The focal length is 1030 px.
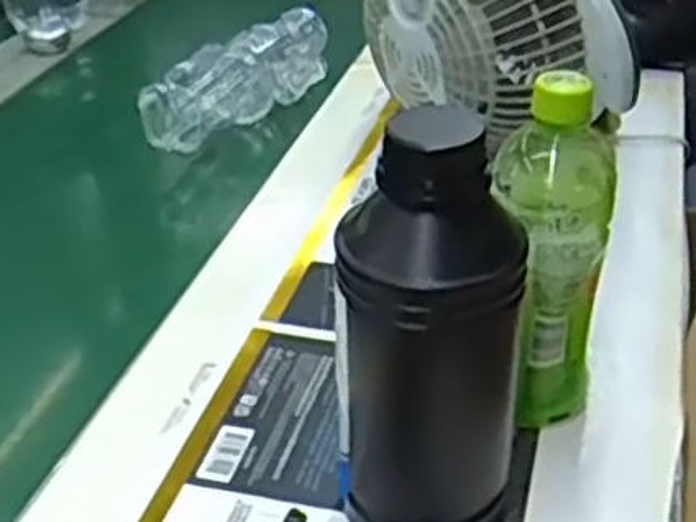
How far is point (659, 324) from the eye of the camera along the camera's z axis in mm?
679

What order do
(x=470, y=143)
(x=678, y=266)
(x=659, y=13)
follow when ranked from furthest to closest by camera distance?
1. (x=659, y=13)
2. (x=678, y=266)
3. (x=470, y=143)

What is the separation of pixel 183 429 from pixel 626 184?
0.398 m

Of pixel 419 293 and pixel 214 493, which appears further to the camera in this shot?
pixel 214 493

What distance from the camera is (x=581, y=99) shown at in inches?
19.75

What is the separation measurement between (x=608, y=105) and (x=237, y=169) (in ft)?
1.055

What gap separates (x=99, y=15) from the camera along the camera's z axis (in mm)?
1197

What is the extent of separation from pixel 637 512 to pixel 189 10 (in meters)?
1.072

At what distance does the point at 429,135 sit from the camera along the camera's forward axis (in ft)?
1.405

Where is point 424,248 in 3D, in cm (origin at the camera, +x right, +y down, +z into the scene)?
(3.3, -0.5, 44.0)

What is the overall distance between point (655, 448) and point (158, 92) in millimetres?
499

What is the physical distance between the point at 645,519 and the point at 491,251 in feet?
0.644

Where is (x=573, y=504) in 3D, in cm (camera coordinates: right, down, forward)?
(12.2, 13.2, 54.9)

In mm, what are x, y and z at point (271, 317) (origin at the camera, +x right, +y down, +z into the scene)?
(-51, 38, 693)

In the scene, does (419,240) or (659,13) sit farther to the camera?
(659,13)

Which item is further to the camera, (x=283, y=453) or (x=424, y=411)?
(x=283, y=453)

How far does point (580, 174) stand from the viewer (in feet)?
1.851

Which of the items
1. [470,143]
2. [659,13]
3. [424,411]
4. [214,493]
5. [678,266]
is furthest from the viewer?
[659,13]

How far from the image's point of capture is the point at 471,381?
1.584 ft

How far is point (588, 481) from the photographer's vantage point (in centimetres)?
56.0

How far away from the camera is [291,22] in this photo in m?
1.052

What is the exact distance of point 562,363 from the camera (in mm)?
569

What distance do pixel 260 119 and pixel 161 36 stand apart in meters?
0.426
